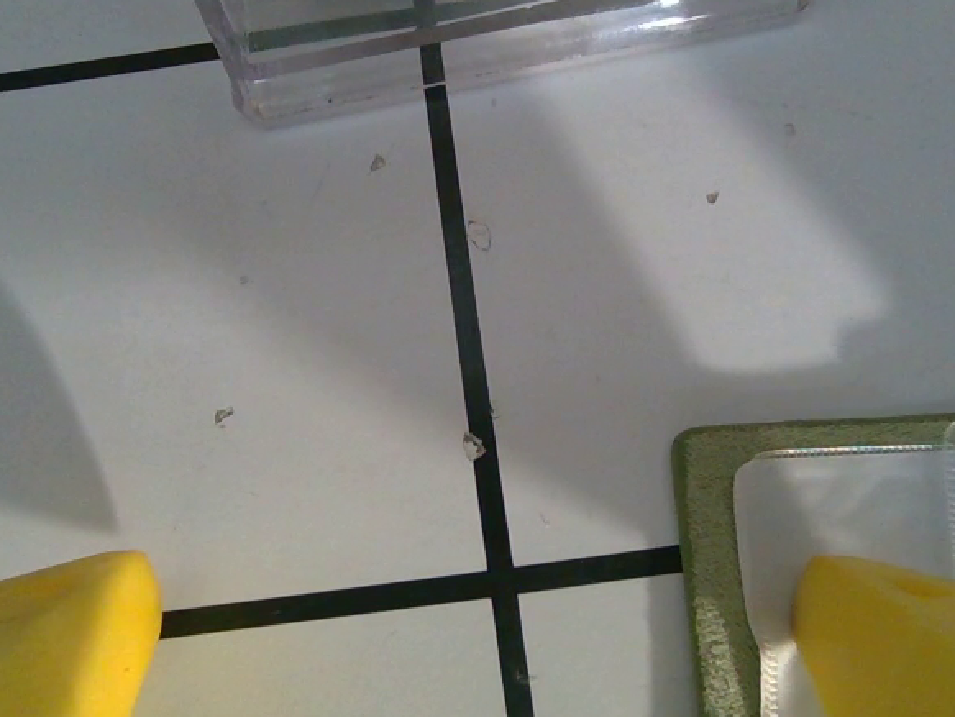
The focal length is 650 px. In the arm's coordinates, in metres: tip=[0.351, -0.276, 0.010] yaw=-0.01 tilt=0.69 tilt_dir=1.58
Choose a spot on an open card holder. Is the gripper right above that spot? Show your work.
Open card holder: pixel (709, 586)
Where the gripper would land: (476, 582)
Error right in the picture ≈ 0.035 m
Error up in the picture ≈ -0.001 m
Picture right, in the arm's axes = (cos(yaw), sin(yaw)) = (cos(-0.01), sin(-0.01)) = (1.000, -0.010)
Picture up, in the arm's axes = (-sin(yaw), cos(yaw)) = (0.010, 1.000)
Move = error right · picture right + error up · picture up = 0.035 · (1.000, -0.010) + (-0.001) · (0.010, 1.000) = (0.035, -0.001) m
New position = tip + move = (0.351, -0.276) + (0.035, -0.001) = (0.386, -0.277) m
Distance to move = √(0.035² + (-0.001)²) = 0.035 m
Lined up (within 0.02 m)? 0.035 ≥ 0.02, so no
